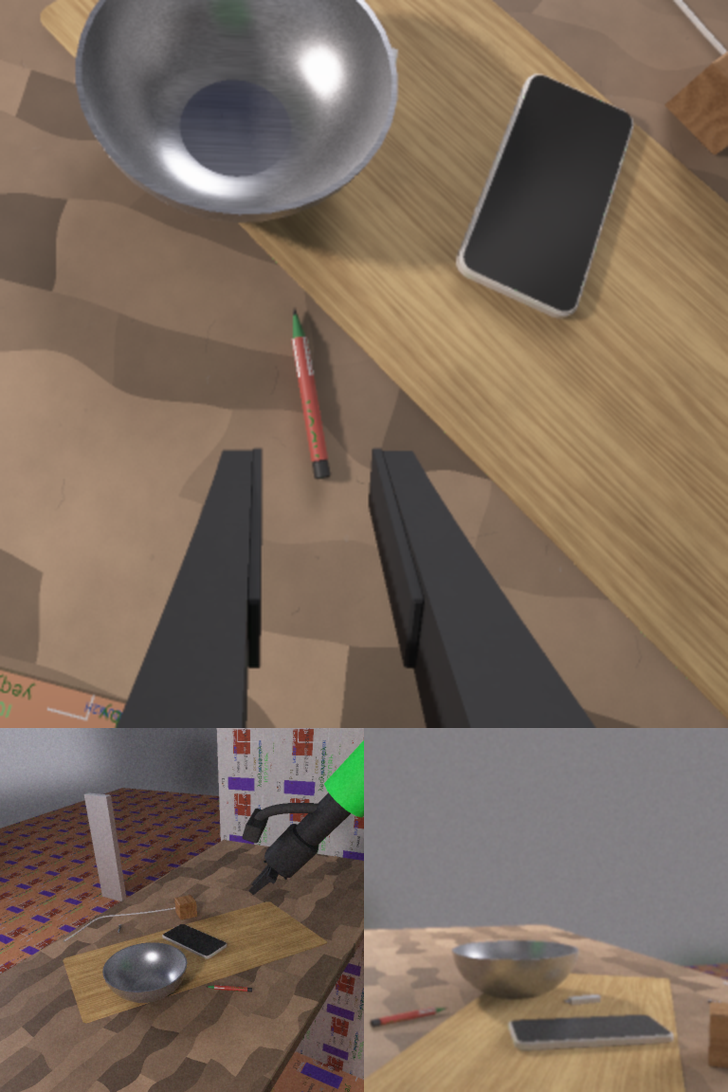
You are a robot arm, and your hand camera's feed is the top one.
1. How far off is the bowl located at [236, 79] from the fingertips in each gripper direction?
left by 2.6 cm, up by 3.8 cm and forward by 33.6 cm
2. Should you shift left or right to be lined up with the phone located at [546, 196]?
right
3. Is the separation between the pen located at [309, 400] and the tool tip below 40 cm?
yes
